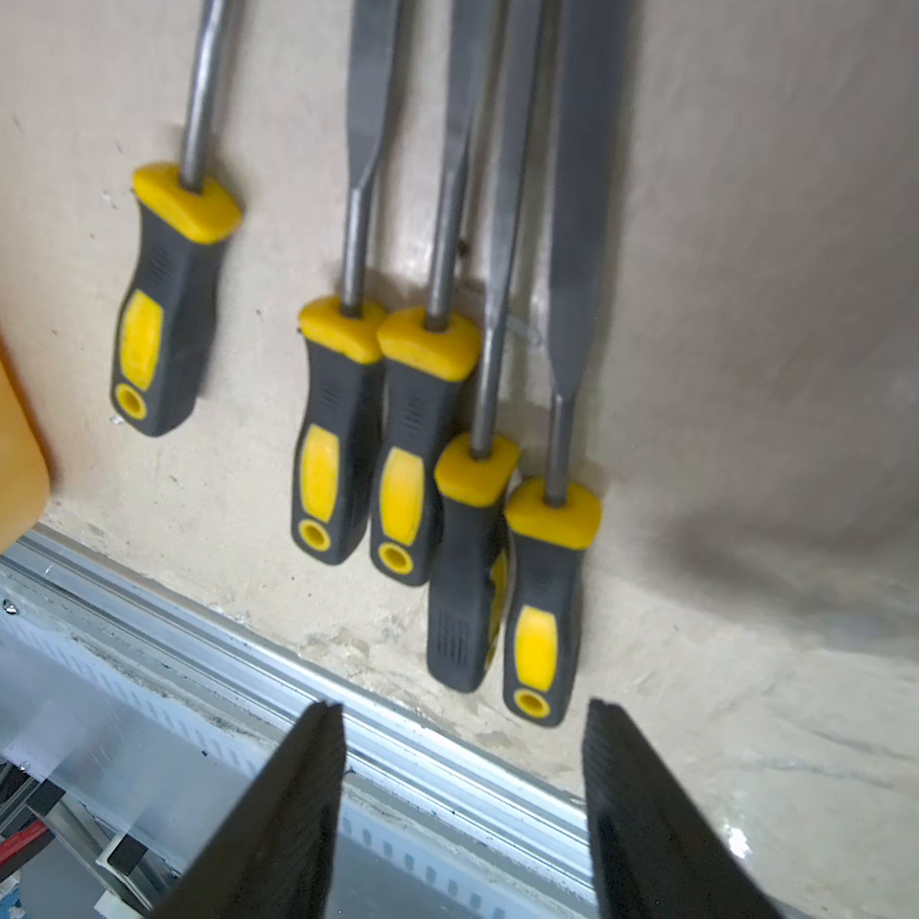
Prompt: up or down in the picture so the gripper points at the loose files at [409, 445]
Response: Up.

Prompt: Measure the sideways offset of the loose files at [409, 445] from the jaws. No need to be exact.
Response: Left by 1cm.

